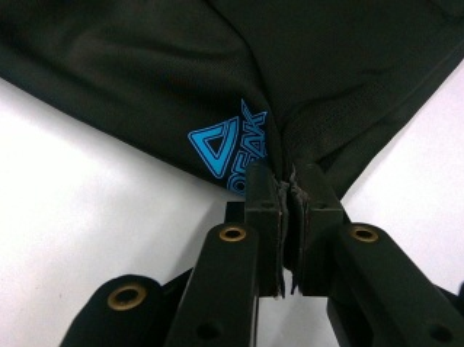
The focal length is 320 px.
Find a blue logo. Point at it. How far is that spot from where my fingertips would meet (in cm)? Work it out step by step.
Where the fingertips would meet: pixel (277, 195), depth ≈ 11.4 cm
Blue logo: pixel (214, 141), depth ≈ 11.4 cm
Forward = object depth − fingertip depth = 11.4 − 11.4 = 0.0 cm
Right of the fingertips ≈ -2.3 cm
Down from the fingertips ≈ -1.9 cm
Distance = √(forward² + right² + down²) = √(0.0² + (-2.3)² + (-1.9)²) = 3.0 cm
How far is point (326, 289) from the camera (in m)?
0.081
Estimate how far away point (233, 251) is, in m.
0.066
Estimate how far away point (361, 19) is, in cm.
15.8
